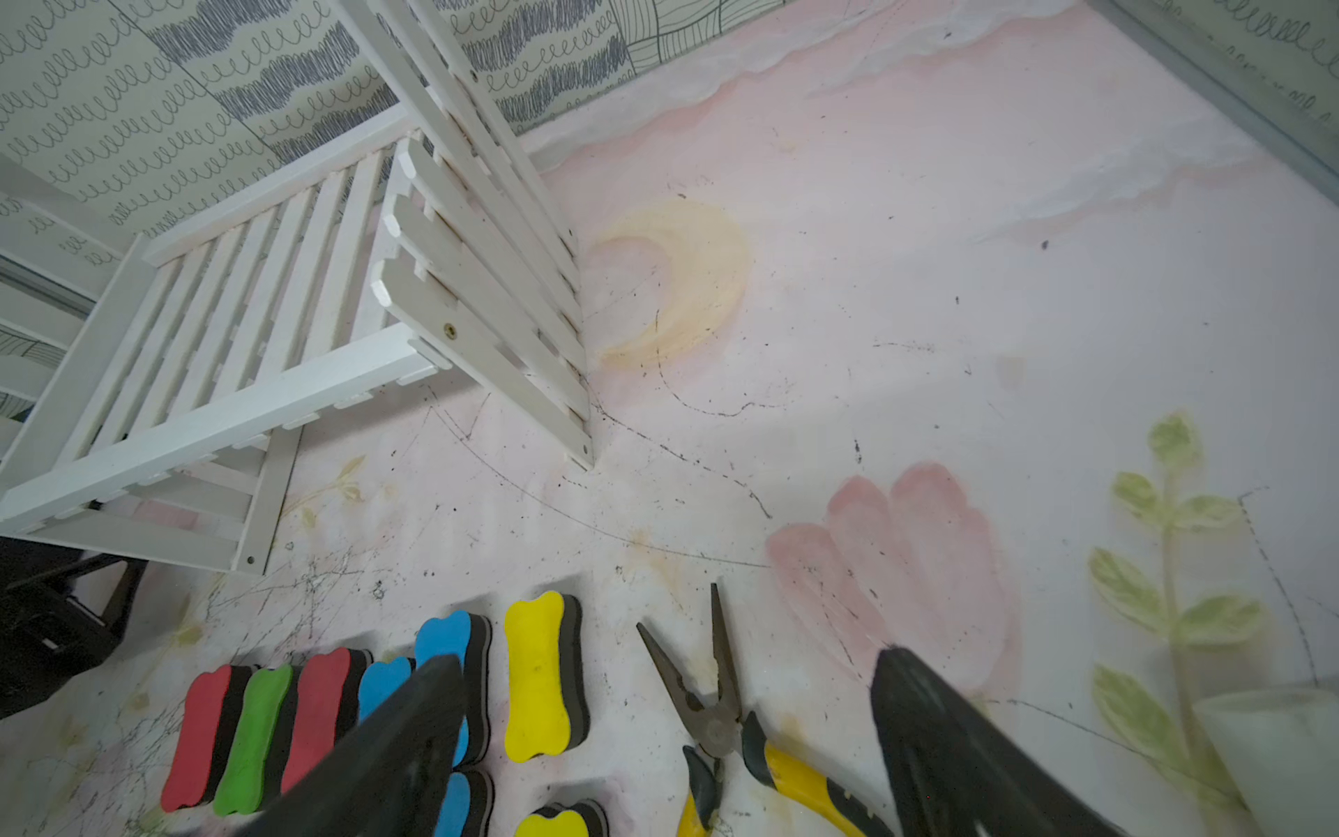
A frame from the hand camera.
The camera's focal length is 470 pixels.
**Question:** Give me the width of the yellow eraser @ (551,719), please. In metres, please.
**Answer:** 0.037m wide.

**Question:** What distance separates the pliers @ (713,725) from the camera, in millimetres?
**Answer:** It's 213mm away.

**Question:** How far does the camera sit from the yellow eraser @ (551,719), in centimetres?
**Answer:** Approximately 22.8cm.

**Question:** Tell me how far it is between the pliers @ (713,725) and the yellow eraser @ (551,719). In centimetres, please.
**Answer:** Estimated: 8.0cm.

